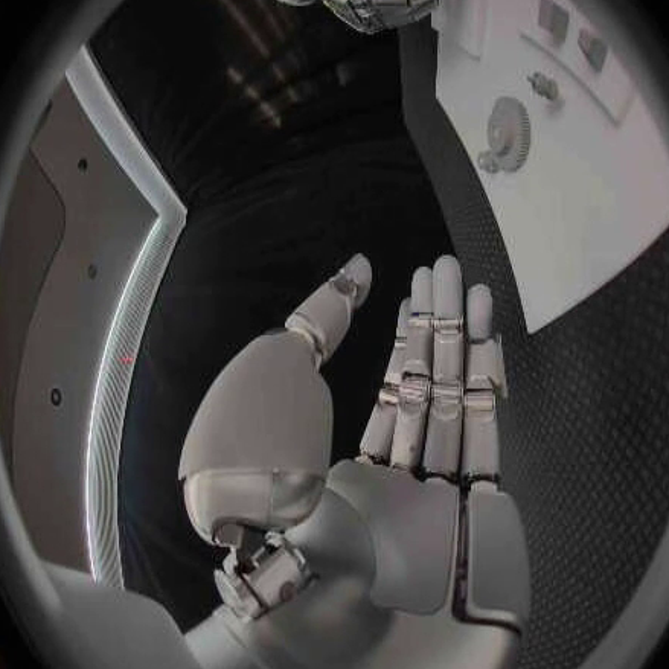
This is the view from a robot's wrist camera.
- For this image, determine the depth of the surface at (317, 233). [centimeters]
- 99.2 cm
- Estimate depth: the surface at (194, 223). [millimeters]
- 1361 mm
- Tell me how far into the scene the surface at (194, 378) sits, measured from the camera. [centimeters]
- 92.9 cm
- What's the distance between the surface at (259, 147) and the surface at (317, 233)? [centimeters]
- 90.4 cm
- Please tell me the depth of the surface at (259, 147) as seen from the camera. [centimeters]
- 126.5 cm
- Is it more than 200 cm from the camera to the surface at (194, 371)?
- no
